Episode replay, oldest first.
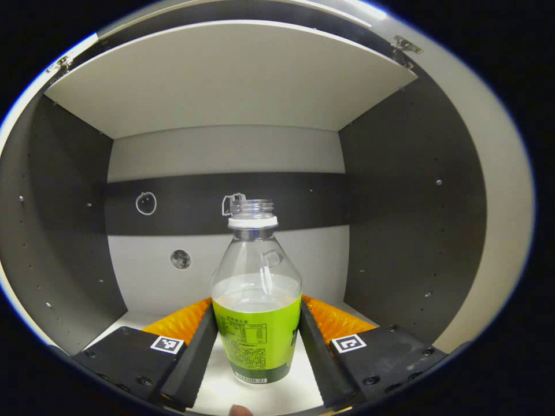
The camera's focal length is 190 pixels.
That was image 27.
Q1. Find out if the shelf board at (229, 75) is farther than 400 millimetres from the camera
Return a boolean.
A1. false

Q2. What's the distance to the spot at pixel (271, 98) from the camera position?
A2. The camera is 242 millimetres from the spot at pixel (271, 98).

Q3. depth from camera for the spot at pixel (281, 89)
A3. Looks like 219 millimetres.

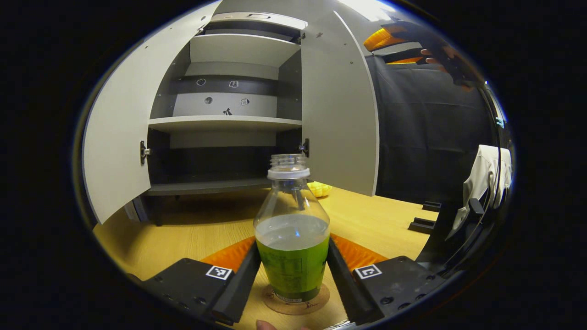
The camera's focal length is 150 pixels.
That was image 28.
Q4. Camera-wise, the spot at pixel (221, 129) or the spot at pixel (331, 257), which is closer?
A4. The spot at pixel (331, 257), it seems.

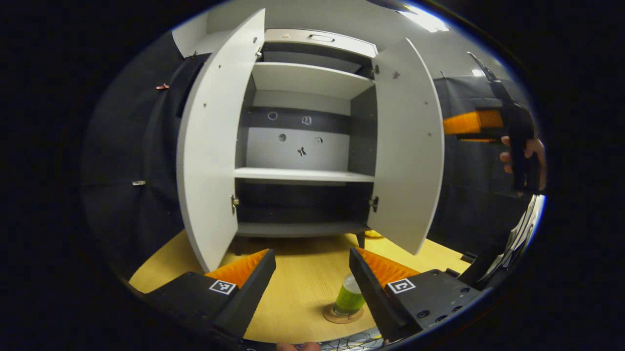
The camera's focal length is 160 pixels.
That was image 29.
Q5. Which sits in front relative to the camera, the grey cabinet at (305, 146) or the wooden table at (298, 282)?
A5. The nearer one is the wooden table.

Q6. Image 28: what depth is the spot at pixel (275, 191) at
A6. It's about 104 millimetres away.

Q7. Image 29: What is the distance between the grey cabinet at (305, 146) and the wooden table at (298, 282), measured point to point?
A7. Straight line: 639 millimetres.

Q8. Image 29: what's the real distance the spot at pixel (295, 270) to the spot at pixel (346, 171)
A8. I'd say 580 millimetres.

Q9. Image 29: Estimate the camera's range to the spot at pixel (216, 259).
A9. Looks like 238 millimetres.

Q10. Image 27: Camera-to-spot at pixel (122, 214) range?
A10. Around 261 millimetres.

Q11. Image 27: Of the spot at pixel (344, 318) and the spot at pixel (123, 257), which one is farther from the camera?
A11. It's the spot at pixel (123, 257).

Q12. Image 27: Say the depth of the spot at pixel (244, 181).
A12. It's about 322 millimetres away.

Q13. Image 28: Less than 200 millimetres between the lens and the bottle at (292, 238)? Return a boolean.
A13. true

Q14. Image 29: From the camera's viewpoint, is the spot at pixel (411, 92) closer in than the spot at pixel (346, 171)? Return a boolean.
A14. true

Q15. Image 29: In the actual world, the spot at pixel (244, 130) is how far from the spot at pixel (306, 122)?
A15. roughly 304 millimetres

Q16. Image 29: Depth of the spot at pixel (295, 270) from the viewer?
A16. Approximately 421 millimetres.

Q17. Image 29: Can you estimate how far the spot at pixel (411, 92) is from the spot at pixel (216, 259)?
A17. Looks like 682 millimetres.

